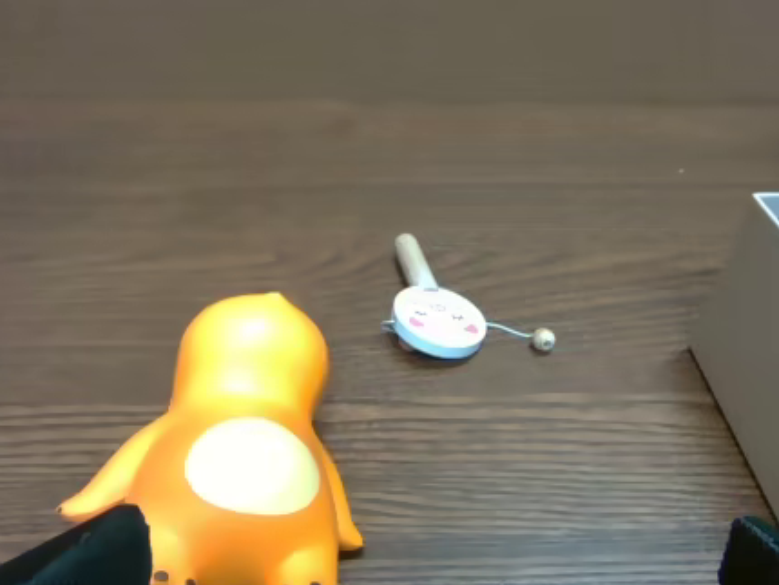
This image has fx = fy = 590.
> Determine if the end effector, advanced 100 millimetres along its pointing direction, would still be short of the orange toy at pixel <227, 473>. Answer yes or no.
No
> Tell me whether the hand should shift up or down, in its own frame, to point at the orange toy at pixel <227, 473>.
Down
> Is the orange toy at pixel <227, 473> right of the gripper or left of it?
Left
